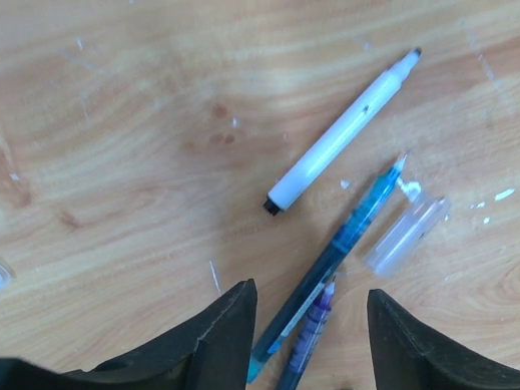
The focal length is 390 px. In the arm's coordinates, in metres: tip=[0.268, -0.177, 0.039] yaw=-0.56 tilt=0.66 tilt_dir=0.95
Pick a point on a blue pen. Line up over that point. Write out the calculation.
Blue pen: at (280, 328)
Going straight down, the gripper lands at: (308, 275)
Error right in the image ≈ -0.012 m
Error up in the image ≈ -0.025 m
Image right, in the arm's axes = (cos(yaw), sin(yaw)) = (cos(-0.56), sin(-0.56)) = (0.847, -0.531)
Image up, in the arm's axes = (-sin(yaw), cos(yaw)) = (0.531, 0.847)
Move = error right × image right + error up × image up = -0.012 × (0.847, -0.531) + (-0.025) × (0.531, 0.847) = (-0.023, -0.015) m
Target = tip + move = (0.268, -0.177) + (-0.023, -0.015) = (0.245, -0.192) m
Distance to move = √((-0.023)² + (-0.015)²) = 0.027 m
Lined up already (within 0.02 m)? 0.027 ≥ 0.02, so no
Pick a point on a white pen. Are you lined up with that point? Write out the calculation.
White pen: at (320, 155)
Going straight down, the gripper lands at: (308, 275)
Error right in the image ≈ 0.004 m
Error up in the image ≈ 0.051 m
Image right, in the arm's axes = (cos(yaw), sin(yaw)) = (cos(-0.56), sin(-0.56)) = (0.847, -0.531)
Image up, in the arm's axes = (-sin(yaw), cos(yaw)) = (0.531, 0.847)
Move = error right × image right + error up × image up = 0.004 × (0.847, -0.531) + 0.051 × (0.531, 0.847) = (0.030, 0.041) m
Target = tip + move = (0.268, -0.177) + (0.030, 0.041) = (0.298, -0.136) m
Distance to move = √(0.030² + 0.041²) = 0.051 m
Lined up (within 0.02 m)? 0.051 ≥ 0.02, so no
